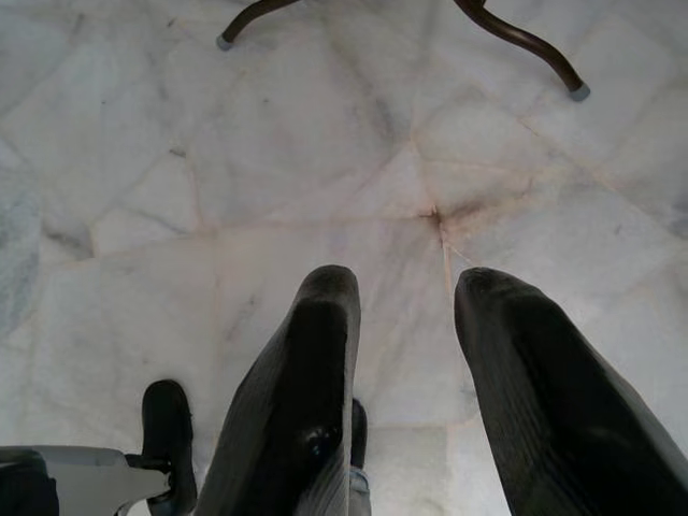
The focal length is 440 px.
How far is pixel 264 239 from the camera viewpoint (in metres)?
0.724

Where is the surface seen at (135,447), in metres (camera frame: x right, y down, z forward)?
(-0.323, 0.295, 0.671)

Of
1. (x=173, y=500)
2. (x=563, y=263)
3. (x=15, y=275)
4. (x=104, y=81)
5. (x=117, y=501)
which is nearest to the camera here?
(x=117, y=501)

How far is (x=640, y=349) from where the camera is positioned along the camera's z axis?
63.3 centimetres

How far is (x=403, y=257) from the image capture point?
2.274 feet

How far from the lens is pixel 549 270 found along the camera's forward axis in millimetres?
669

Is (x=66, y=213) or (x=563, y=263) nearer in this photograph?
(x=563, y=263)

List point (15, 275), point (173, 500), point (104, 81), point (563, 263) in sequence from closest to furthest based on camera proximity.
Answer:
point (173, 500), point (563, 263), point (15, 275), point (104, 81)

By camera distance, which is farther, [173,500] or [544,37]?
[544,37]

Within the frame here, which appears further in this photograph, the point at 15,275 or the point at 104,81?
the point at 104,81

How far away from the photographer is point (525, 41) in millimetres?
639

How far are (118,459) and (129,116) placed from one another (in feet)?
2.046

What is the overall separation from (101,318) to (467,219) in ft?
2.054

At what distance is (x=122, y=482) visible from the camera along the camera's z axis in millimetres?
481

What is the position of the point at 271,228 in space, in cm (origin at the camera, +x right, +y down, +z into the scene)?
(-12.2, -4.8, 72.7)

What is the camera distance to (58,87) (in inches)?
34.20

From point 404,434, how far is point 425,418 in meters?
0.038

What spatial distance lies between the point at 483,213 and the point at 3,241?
845 millimetres

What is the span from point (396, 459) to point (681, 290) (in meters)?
0.493

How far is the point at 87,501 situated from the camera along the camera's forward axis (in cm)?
42.4

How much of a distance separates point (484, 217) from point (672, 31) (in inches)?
19.74

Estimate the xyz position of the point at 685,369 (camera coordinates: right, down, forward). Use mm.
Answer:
(490, 160, 621)

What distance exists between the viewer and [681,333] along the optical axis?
0.632m
